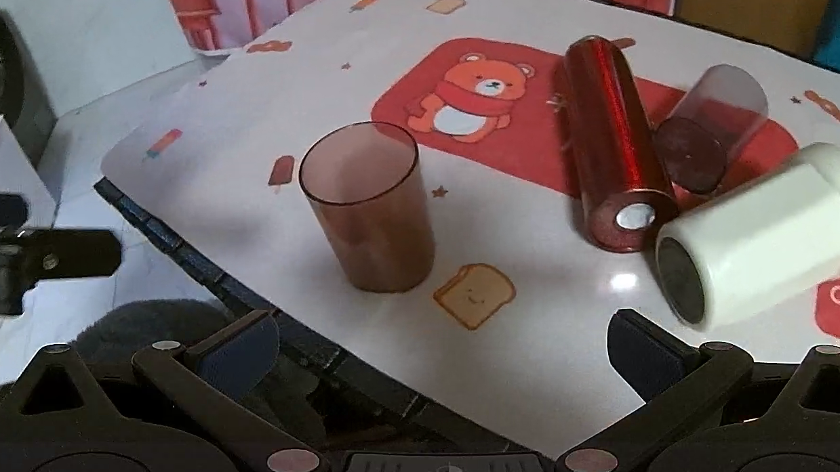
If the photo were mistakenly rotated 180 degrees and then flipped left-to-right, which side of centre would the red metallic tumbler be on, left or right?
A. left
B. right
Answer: B
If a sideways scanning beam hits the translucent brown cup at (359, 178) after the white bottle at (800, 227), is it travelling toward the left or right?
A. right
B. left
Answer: B
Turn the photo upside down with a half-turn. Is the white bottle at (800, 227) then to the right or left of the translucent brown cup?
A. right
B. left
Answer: B
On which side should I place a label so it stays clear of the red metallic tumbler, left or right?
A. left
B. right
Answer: A
